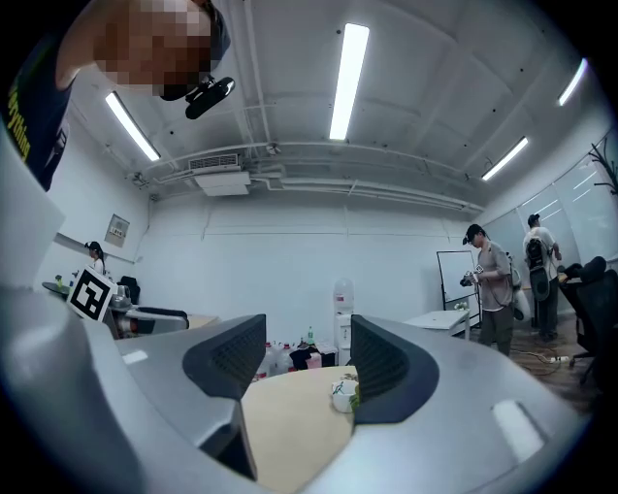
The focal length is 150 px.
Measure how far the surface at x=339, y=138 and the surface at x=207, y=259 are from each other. 2.64 meters.
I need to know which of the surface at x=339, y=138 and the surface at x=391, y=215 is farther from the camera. The surface at x=391, y=215.
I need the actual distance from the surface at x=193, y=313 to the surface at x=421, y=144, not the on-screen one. 5.09 meters.
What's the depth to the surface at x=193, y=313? 1.84 meters.
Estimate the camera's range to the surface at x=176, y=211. 2.45 meters.
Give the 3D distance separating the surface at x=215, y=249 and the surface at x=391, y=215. 3.29 meters.
